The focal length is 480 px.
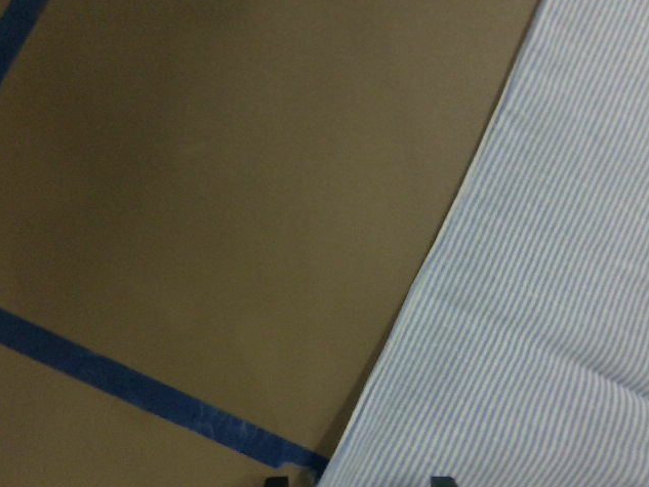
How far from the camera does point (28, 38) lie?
0.151 metres

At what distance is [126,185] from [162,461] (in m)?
0.089

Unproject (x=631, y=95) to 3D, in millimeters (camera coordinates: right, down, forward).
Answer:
(110, -53, 171)

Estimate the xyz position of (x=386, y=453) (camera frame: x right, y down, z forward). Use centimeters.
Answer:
(2.0, 6.9, 15.6)

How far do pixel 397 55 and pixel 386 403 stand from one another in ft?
0.385

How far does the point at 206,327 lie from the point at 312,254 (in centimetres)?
4.2

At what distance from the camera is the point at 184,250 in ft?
0.506

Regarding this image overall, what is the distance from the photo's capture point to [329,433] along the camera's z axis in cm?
15.8

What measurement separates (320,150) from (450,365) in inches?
3.32

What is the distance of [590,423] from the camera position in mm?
162

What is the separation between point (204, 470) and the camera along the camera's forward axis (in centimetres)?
15.3

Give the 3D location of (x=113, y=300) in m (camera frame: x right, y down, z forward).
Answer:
(-0.067, 0.018, 0.152)

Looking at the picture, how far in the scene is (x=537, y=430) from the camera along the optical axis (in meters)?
0.161

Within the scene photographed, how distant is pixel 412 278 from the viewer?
0.162m

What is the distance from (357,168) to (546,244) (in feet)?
0.235

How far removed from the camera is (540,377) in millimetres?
163

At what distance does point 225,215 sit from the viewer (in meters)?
0.156

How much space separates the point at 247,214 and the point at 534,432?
121 mm
